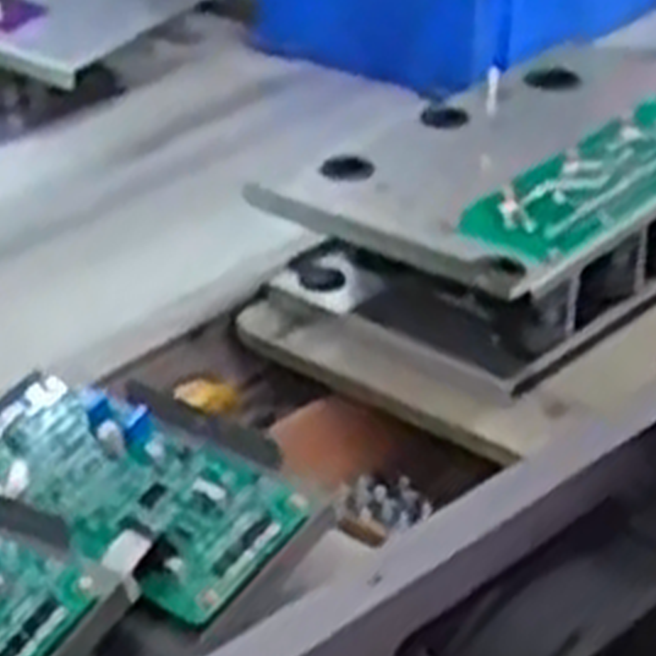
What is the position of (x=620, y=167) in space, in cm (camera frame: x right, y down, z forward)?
(14.1, -7.7, 77.8)

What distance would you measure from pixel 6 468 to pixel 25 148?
1.421 ft

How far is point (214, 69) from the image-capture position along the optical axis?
3.484ft

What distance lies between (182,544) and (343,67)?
53.8 centimetres

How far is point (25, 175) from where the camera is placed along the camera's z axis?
100.3 cm

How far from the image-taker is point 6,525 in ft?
1.834

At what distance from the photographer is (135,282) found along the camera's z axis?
79.8cm

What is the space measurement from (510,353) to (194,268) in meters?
0.167

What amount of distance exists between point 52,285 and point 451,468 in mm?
220

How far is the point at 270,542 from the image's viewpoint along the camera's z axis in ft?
1.835

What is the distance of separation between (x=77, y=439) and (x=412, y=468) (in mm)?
222

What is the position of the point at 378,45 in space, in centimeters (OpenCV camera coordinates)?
(3.2, -17.7, 101.6)

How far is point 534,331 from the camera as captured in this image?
728mm

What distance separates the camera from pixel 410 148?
31.62 inches

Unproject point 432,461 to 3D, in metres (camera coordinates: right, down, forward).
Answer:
(0.050, 0.065, 0.780)

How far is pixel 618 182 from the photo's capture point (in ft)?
2.515

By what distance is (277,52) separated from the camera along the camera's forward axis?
1.072 m

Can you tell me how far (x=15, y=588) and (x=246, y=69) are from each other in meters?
0.600
